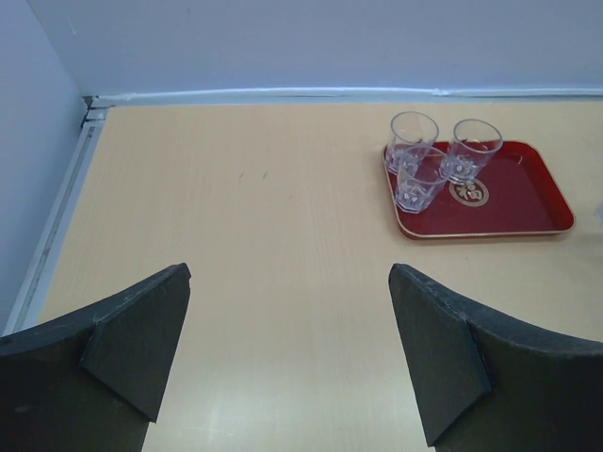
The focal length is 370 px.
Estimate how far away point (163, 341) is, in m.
0.123
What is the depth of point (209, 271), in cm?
43.7
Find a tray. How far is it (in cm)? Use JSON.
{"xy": [515, 198], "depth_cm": 51.3}
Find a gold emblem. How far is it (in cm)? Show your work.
Pixel: (472, 193)
Edge pixels: (450, 193), (488, 193)
Span in pixels = 488 - 450 = 38 px
True span ≈ 5.5 cm
Depth = focal length × true span / span in pixels = 370 × 5.5 / 38 = 53.6 cm
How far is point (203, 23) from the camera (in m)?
0.539
